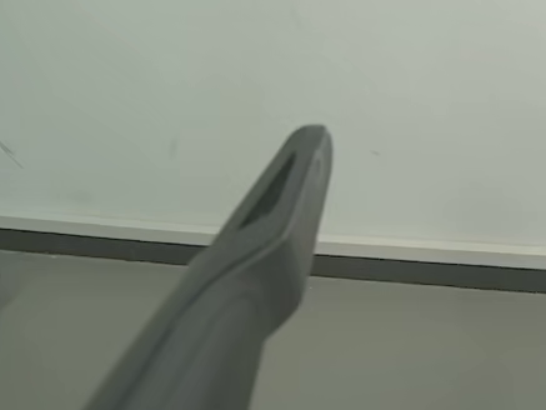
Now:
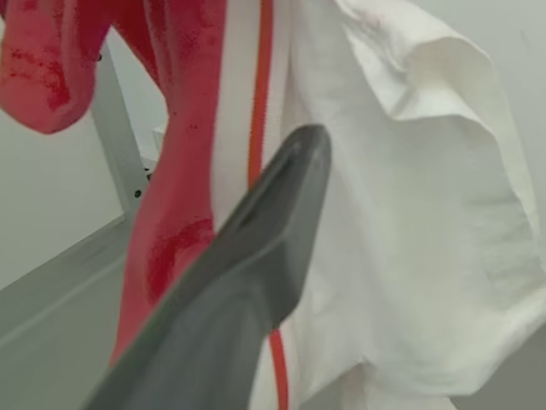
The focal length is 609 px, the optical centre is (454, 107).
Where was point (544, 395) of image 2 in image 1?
[360, 355]
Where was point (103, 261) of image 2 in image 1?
out of view
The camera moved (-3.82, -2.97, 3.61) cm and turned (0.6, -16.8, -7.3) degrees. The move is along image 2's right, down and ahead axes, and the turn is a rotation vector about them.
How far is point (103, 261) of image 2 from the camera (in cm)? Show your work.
Same point in image 1: out of view, so can't triangulate
Depth ≈ 88.2 cm
